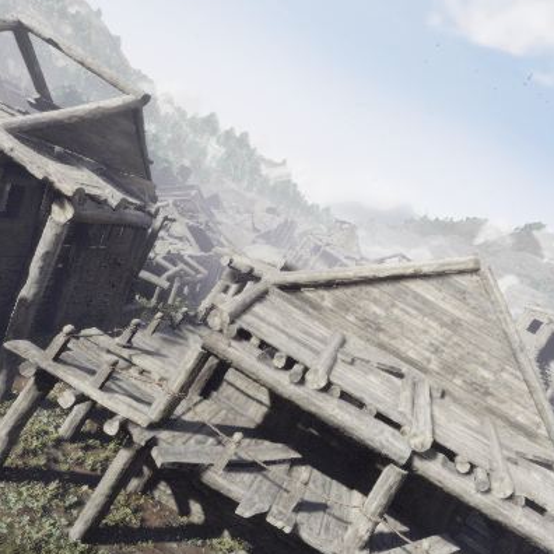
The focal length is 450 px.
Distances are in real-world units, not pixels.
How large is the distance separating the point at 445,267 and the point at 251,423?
5948 mm

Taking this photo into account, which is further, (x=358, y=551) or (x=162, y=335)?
(x=162, y=335)

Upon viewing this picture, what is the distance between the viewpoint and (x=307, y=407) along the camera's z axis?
8.43 m

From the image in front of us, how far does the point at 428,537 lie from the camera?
9.29 m

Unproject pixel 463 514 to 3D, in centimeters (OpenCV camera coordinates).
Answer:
(450, 573, 984)

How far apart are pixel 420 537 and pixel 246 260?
10.5 metres

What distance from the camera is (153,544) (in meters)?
9.75

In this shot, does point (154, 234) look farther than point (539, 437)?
Yes

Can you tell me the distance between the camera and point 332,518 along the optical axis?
866cm

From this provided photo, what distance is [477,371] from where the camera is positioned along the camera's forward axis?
10.0 metres

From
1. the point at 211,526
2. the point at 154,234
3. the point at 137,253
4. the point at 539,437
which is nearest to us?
the point at 539,437

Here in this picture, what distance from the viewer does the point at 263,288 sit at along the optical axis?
34.9ft

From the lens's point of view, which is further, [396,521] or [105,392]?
[396,521]

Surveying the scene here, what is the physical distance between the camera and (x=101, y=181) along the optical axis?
13.8 meters

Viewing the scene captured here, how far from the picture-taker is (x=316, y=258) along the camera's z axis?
55638 mm

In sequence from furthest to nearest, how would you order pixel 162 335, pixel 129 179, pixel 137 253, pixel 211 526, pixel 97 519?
pixel 129 179
pixel 137 253
pixel 162 335
pixel 211 526
pixel 97 519

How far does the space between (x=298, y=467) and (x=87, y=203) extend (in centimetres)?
850

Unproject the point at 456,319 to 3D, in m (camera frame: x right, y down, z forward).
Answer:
(4.31, 1.04, 10.15)

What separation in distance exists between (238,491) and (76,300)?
40.3 ft

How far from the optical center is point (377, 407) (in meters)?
8.29

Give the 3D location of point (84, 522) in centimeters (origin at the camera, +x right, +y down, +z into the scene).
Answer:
(-376, 492, 906)

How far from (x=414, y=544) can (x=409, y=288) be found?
549 cm

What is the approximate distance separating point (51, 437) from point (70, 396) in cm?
355
